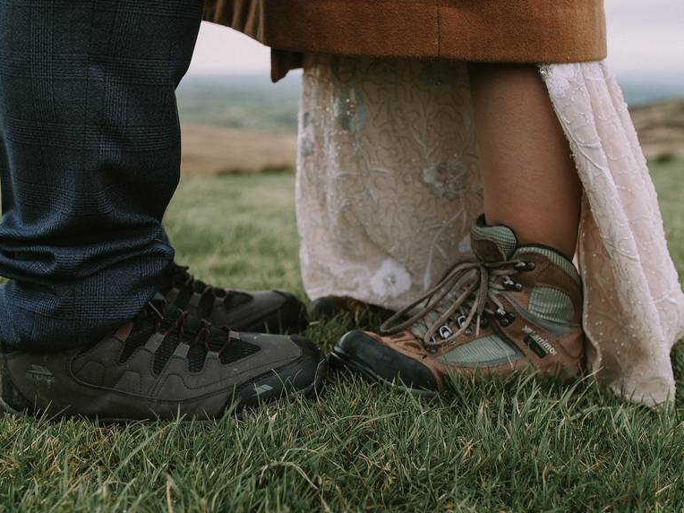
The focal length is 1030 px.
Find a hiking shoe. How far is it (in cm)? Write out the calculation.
Position in the image: (161, 372)
Opposite edges: (0, 383), (322, 359)
Size in pixels = √((322 − 0)² + (383 − 359)²) = 323 px
Real size ≈ 28.7 cm
Distance = focal length × real size ÷ size in pixels = 1030 × 28.7 ÷ 323 = 91.5 cm
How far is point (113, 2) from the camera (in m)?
0.844
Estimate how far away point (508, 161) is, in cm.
96.7
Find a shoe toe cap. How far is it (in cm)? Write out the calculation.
Position in the image: (382, 362)
Opposite edges: (337, 343), (438, 384)
Size in pixels = √((438 − 337)² + (384 − 343)²) = 109 px
Real size ≈ 10.1 cm
Distance = focal length × real size ÷ size in pixels = 1030 × 10.1 ÷ 109 = 95.4 cm
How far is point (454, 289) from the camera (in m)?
1.020
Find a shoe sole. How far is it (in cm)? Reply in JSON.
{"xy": [284, 398], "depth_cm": 92.0}
